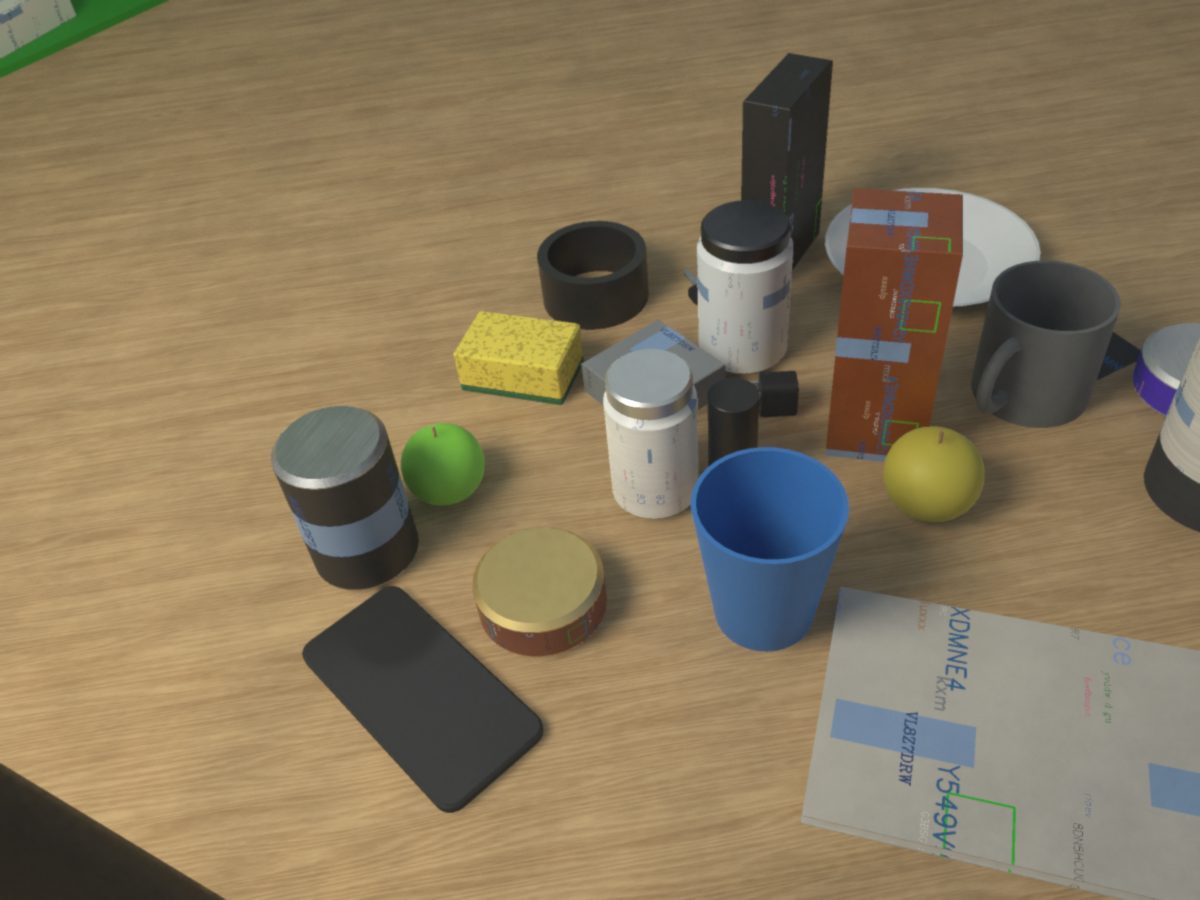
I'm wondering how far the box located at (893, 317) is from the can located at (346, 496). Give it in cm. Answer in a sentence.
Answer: It's about 36.4 cm.
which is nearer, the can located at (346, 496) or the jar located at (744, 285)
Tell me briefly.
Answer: the can
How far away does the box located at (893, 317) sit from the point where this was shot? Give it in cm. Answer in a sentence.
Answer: It's about 67.7 cm away.
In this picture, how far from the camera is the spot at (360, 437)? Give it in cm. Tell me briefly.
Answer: Around 66.9 cm.
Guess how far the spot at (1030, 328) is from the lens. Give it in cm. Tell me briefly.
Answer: 72.6 cm, roughly.
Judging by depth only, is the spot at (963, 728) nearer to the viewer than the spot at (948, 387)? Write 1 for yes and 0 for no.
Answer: 1
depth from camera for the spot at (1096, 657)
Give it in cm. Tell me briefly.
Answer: Around 63.0 cm.
